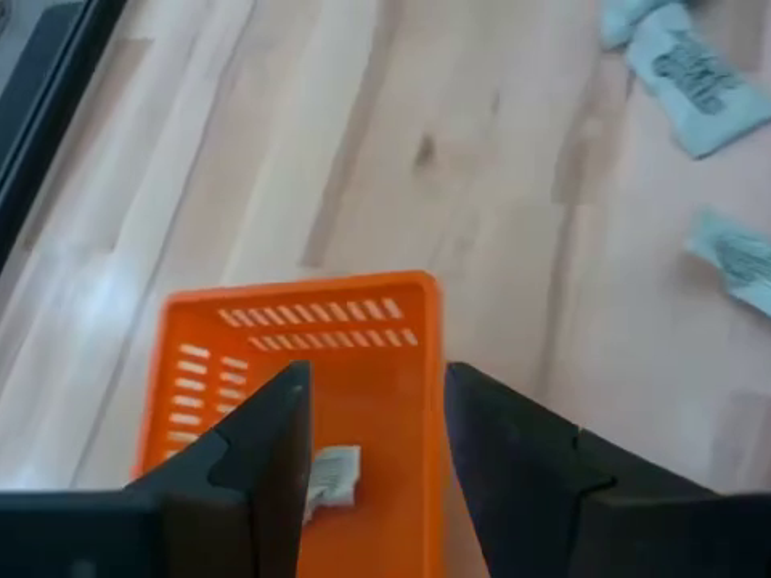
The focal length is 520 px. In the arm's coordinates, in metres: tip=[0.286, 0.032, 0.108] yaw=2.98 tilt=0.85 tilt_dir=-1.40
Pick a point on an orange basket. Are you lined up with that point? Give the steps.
Orange basket: at (368, 394)
Where the gripper would land if it went straight down: (428, 429)
Offset right in the image ≈ -0.034 m
Offset up in the image ≈ 0.026 m
Image right, in the arm's axes = (cos(yaw), sin(yaw)) = (cos(2.98), sin(2.98)) = (-0.987, 0.161)
Image up, in the arm's axes = (-sin(yaw), cos(yaw)) = (-0.161, -0.987)
Move = offset right * image right + offset up * image up = -0.034 * (-0.987, 0.161) + 0.026 * (-0.161, -0.987) = (0.029, -0.031) m
New position = tip + move = (0.286, 0.032) + (0.029, -0.031) = (0.315, 0.001) m
Distance to move = sqrt(0.029^2 + (-0.031)^2) = 0.042 m
Lined up (within 0.02 m)? 0.042 >= 0.02, so no
